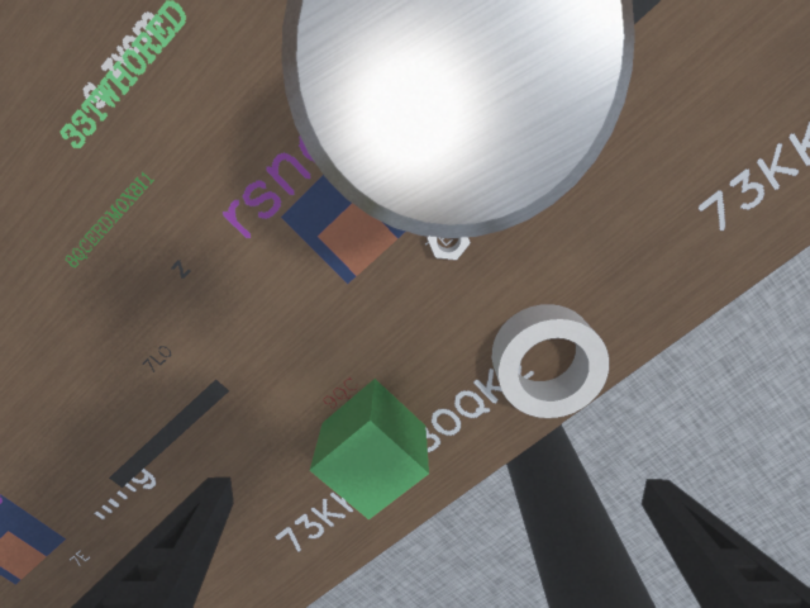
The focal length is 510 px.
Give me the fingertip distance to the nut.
132 millimetres
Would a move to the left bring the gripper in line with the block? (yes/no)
yes
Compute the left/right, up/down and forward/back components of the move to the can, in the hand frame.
right by 4 millimetres; up by 77 millimetres; forward by 26 millimetres
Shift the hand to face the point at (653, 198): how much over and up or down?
right by 103 millimetres; up by 42 millimetres
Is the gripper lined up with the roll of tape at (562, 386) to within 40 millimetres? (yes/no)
no
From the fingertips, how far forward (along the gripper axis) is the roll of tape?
126 millimetres
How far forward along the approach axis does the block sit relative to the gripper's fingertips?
99 millimetres
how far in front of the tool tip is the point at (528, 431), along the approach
136 millimetres
